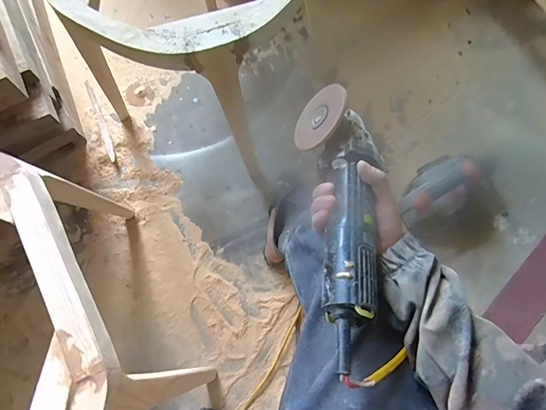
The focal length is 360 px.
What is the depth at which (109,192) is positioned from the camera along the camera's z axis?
3.501 feet

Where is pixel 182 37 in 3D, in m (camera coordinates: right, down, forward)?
(-0.164, -0.303, 0.659)

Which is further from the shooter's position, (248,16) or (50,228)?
(248,16)

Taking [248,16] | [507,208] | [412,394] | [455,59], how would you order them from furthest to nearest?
[455,59], [507,208], [248,16], [412,394]

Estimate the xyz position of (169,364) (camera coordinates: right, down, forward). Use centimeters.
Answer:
(-25.9, 40.0, 91.4)

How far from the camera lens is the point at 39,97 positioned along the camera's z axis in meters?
0.840

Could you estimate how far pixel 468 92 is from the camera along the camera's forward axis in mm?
1087

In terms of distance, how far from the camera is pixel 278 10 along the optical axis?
0.651 m

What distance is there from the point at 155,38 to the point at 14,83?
1.044 feet

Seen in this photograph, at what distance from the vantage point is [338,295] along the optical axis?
1.196 feet

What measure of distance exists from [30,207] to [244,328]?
0.564 meters

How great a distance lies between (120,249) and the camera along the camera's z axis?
1012 mm

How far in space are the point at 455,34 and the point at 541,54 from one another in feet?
0.847

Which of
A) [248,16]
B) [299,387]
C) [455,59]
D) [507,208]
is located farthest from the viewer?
[455,59]

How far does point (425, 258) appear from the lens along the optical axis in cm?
41.7

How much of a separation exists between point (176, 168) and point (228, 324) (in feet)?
1.553

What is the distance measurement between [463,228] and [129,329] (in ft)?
2.969

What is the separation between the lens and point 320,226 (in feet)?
1.414

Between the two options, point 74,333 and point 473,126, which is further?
point 473,126

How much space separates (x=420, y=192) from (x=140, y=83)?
0.923 meters

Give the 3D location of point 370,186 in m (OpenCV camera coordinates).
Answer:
(0.115, -0.022, 0.430)

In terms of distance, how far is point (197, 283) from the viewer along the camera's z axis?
0.964m

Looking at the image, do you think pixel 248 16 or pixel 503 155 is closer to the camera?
pixel 248 16
